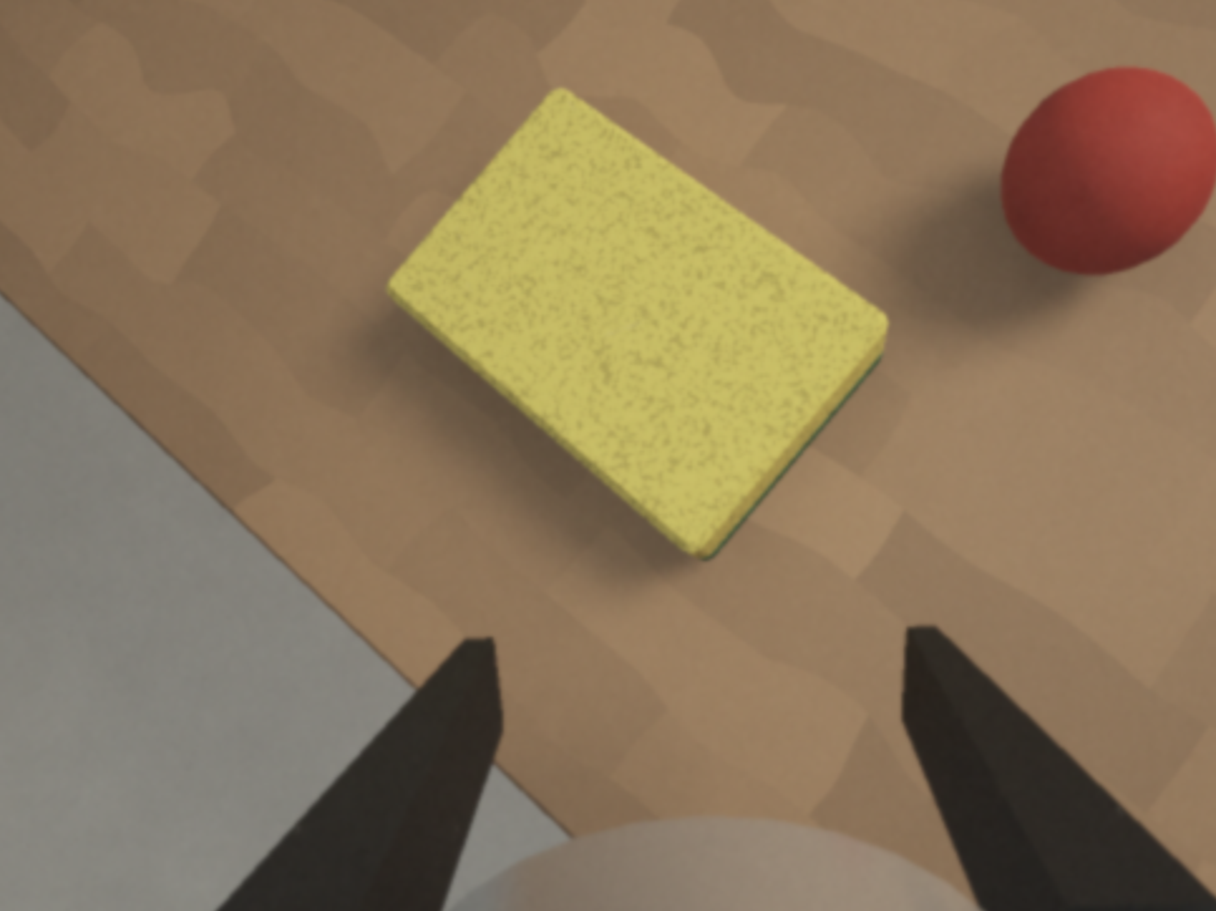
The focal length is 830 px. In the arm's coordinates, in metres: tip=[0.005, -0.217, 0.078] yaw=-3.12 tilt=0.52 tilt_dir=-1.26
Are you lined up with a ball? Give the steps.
Ball: at (1111, 169)
Where the gripper would land: (744, 664)
Error right in the picture ≈ 0.081 m
Error up in the picture ≈ 0.096 m
Picture right, in the arm's axes = (cos(yaw), sin(yaw)) = (cos(-3.12), sin(-3.12)) = (-1.000, -0.022)
Picture up, in the arm's axes = (-sin(yaw), cos(yaw)) = (0.022, -1.000)
Move = error right × picture right + error up × picture up = 0.081 × (-1.000, -0.022) + 0.096 × (0.022, -1.000) = (-0.079, -0.098) m
New position = tip + move = (0.005, -0.217) + (-0.079, -0.098) = (-0.074, -0.315) m
Length of the move = √((-0.079)² + (-0.098)²) = 0.126 m
Lined up (within 0.02 m)? 0.126 ≥ 0.02, so no
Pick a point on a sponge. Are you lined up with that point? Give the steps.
Sponge: at (640, 320)
Where the gripper would land: (744, 664)
Error right in the picture ≈ -0.018 m
Error up in the picture ≈ 0.080 m
Picture right, in the arm's axes = (cos(yaw), sin(yaw)) = (cos(-3.12), sin(-3.12)) = (-1.000, -0.022)
Picture up, in the arm's axes = (-sin(yaw), cos(yaw)) = (0.022, -1.000)
Move = error right × picture right + error up × picture up = -0.018 × (-1.000, -0.022) + 0.080 × (0.022, -1.000) = (0.020, -0.080) m
New position = tip + move = (0.005, -0.217) + (0.020, -0.080) = (0.025, -0.297) m
Length of the move = √(0.020² + (-0.080)²) = 0.082 m
Lined up (within 0.02 m)? 0.082 ≥ 0.02, so no
